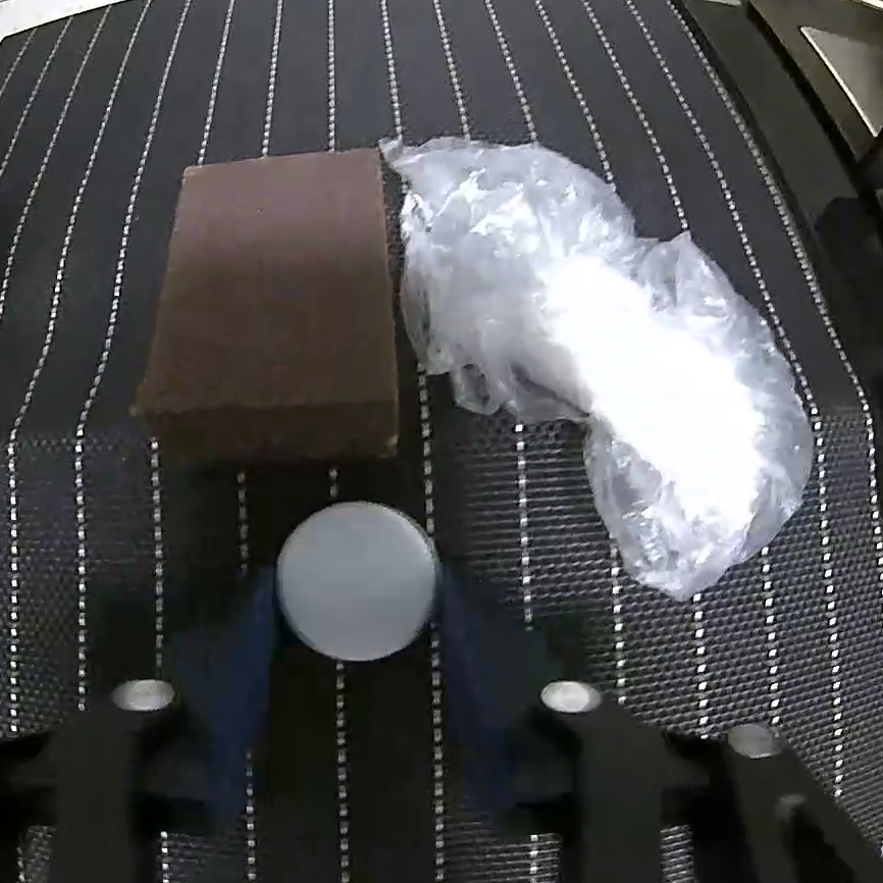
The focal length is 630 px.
Query: What's the actual width across the white round lid?
Result: That'd be about 0.031m.
Query: What's the brown block's width?
Result: It's about 0.047m across.
Query: Camera-to-white round lid range?
Result: It's about 0.118m away.
Query: Please report the distance between the lens and the brown block.
Result: The brown block sits about 0.117m away.
